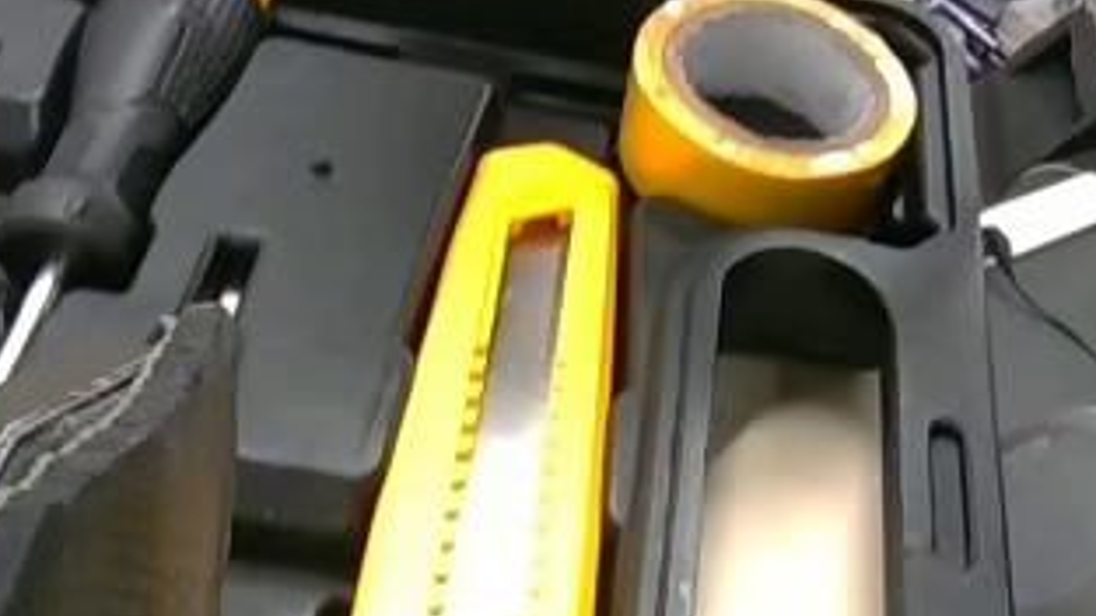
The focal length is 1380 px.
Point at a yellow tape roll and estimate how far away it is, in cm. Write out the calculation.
Pixel: (772, 180)
Opposite edges: (626, 84), (913, 132)
Apparent size = √((913 - 626)² + (132 - 84)²) = 291 px
True size ≈ 4.7 cm
Distance from the camera = focal length · true size / apparent size = 1380 · 4.7 / 291 = 22.3 cm
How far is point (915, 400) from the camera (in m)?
0.193
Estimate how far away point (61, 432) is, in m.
0.074
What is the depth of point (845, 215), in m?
0.220
